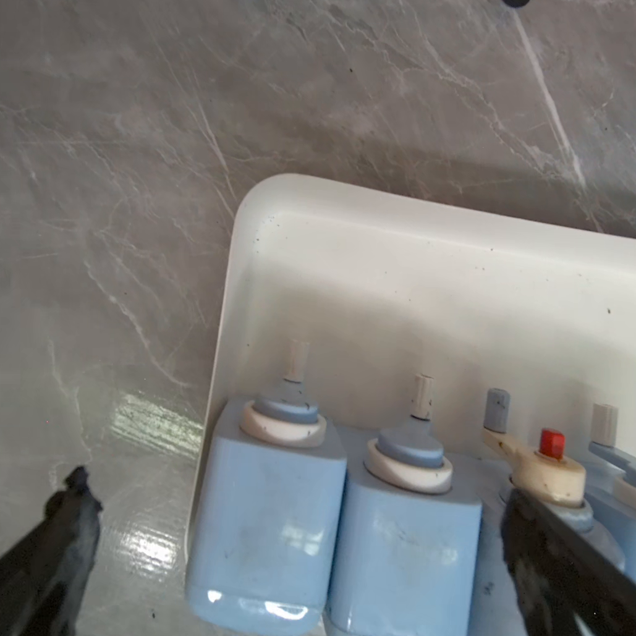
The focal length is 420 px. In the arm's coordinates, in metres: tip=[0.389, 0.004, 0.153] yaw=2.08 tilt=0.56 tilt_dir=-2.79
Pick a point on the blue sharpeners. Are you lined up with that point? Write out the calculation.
Blue sharpeners: at (269, 523)
Where the gripper would land: (289, 435)
Gap right in the image ≈ -0.008 m
Gap up in the image ≈ -0.027 m
Image right, in the arm's axes = (cos(yaw), sin(yaw)) = (cos(2.08), sin(2.08)) = (-0.487, 0.873)
Image up, in the arm's axes = (-sin(yaw), cos(yaw)) = (-0.873, -0.487)
Move = gap right × image right + gap up × image up = -0.008 × (-0.487, 0.873) + (-0.027) × (-0.873, -0.487) = (0.027, 0.006) m
Target = tip + move = (0.389, 0.004) + (0.027, 0.006) = (0.416, 0.010) m
Length of the move = √(0.027² + 0.006²) = 0.028 m
Lined up (within 0.02 m)? 0.028 ≥ 0.02, so no
